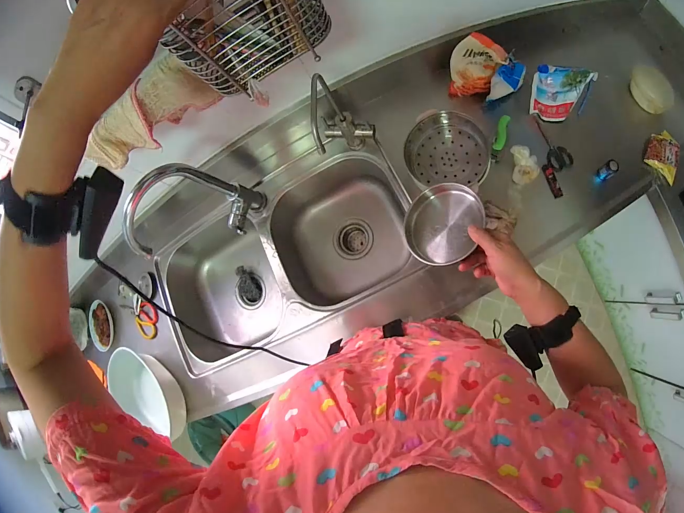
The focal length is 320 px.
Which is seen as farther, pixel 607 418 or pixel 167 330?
pixel 167 330

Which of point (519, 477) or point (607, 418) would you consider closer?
point (519, 477)

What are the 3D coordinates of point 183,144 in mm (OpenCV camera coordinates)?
(-350, -229, 604)

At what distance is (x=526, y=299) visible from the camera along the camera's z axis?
36.4 centimetres

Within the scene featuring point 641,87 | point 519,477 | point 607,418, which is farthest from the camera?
point 641,87

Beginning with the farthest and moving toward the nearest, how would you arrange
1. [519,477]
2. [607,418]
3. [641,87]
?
[641,87] > [607,418] > [519,477]

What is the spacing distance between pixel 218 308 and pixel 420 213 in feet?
2.38

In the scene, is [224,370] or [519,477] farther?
[224,370]

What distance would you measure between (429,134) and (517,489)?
2.109ft

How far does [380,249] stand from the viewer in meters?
0.84

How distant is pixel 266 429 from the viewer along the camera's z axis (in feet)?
0.85

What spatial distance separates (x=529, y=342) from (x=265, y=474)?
356 millimetres

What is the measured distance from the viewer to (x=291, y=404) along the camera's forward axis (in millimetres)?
269

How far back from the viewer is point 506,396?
0.23 metres

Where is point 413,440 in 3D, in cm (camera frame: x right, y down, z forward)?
(4.6, 13.5, 20.3)

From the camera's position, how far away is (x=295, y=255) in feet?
2.79

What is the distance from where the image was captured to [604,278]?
933 mm

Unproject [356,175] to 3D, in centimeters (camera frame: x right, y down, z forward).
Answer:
(3.7, -22.2, 86.3)

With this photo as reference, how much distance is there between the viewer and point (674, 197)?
1.513ft

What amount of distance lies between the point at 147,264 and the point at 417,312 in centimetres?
85.6

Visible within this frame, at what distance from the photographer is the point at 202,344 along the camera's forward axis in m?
0.80

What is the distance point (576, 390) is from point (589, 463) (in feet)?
0.66

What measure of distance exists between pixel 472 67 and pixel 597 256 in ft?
2.95
